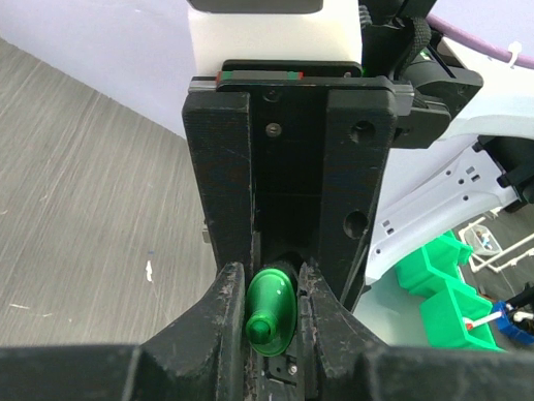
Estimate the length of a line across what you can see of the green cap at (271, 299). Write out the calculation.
True size ≈ 2.6 cm
Edges: (269, 356), (273, 268)
Size in pixels = √((273 − 269)² + (356 − 268)²) = 88 px
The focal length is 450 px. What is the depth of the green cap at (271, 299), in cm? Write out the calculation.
Depth = focal length × true size / size in pixels = 450 × 2.6 / 88 = 13.3 cm
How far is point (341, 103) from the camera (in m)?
0.138
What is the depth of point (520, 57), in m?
0.327
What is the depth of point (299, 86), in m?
0.145
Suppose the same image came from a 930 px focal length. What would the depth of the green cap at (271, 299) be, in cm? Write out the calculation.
Depth = focal length × true size / size in pixels = 930 × 2.6 / 88 = 27.5 cm
